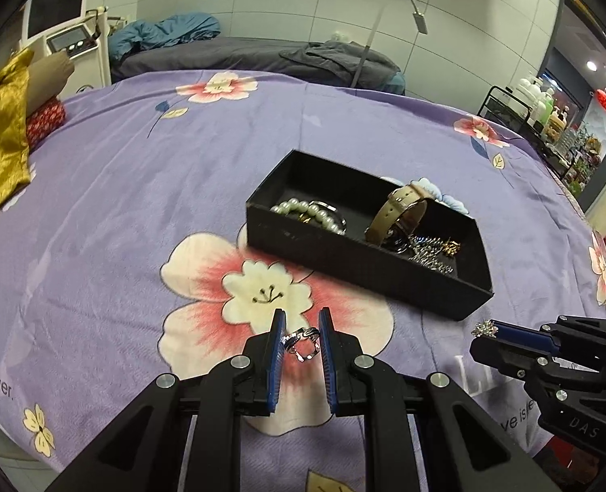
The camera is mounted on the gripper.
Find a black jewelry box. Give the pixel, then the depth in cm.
(344, 257), 17 cm
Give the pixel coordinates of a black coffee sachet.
not found
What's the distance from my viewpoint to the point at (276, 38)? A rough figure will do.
113 cm
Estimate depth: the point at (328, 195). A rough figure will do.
24 cm
